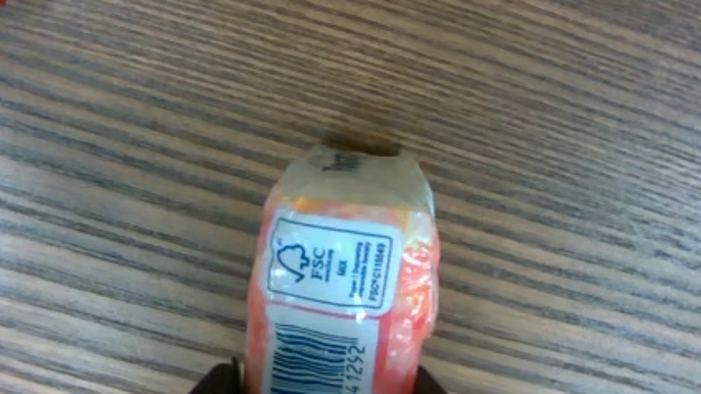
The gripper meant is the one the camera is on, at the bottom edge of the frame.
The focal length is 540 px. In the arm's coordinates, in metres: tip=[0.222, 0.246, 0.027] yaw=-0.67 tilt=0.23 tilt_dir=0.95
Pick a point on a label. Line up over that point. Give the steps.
Label: at (334, 262)
Going straight down, the gripper lands at: (318, 389)
Offset right in the image ≈ 0.002 m
Offset up in the image ≈ 0.028 m
Image right, in the arm's axes = (cos(yaw), sin(yaw)) = (cos(-0.67), sin(-0.67)) = (0.784, -0.621)
Image up, in the arm's axes = (-sin(yaw), cos(yaw)) = (0.621, 0.784)
Move = offset right · image right + offset up · image up = 0.002 · (0.784, -0.621) + 0.028 · (0.621, 0.784) = (0.019, 0.021) m
Target = tip + move = (0.222, 0.246) + (0.019, 0.021) = (0.241, 0.267) m
Length of the move = √(0.019² + 0.021²) = 0.028 m
Already lined up (within 0.02 m)? 0.028 ≥ 0.02, so no
